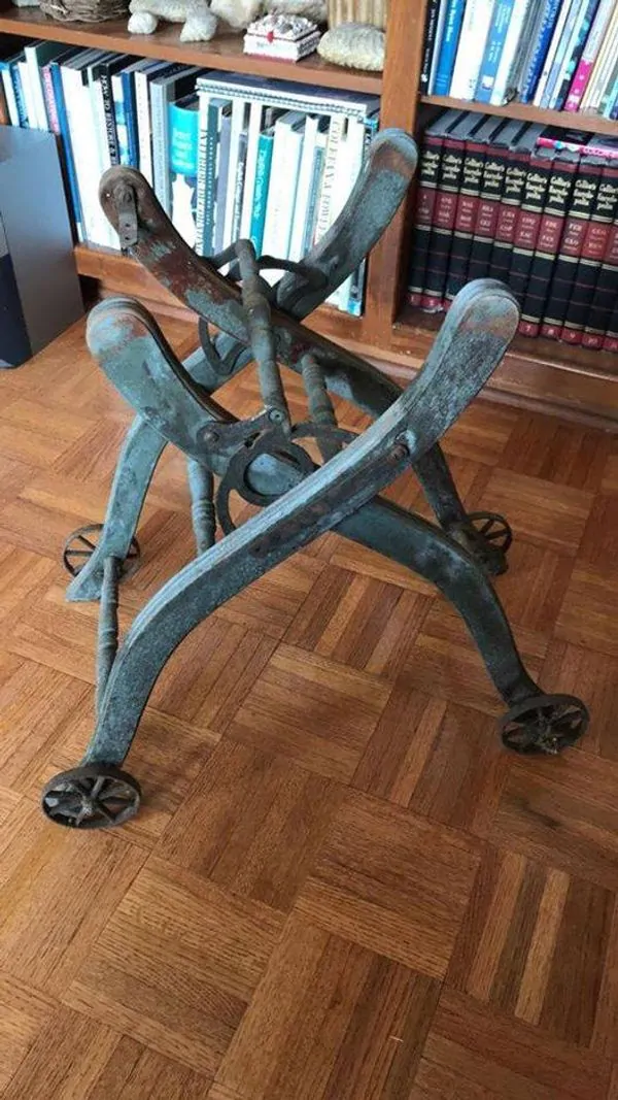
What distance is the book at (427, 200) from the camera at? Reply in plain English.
That's 6.5 feet.

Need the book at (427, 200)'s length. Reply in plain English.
around 0.9 feet

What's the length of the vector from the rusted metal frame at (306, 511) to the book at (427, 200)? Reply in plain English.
Around 2.8 feet.

